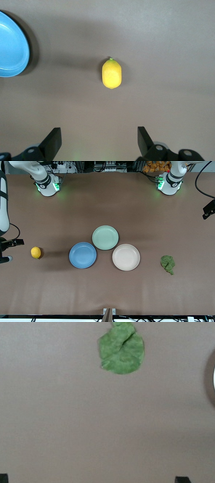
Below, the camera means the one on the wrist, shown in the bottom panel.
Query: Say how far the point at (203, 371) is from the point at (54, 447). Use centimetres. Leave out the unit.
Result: 38.1
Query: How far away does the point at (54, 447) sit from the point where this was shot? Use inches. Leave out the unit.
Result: 25.9
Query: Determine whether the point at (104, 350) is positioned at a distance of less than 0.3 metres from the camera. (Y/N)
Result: N
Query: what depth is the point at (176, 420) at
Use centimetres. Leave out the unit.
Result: 64.9
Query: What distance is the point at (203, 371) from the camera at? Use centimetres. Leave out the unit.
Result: 63.1
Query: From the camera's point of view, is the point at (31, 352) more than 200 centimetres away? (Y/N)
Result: N
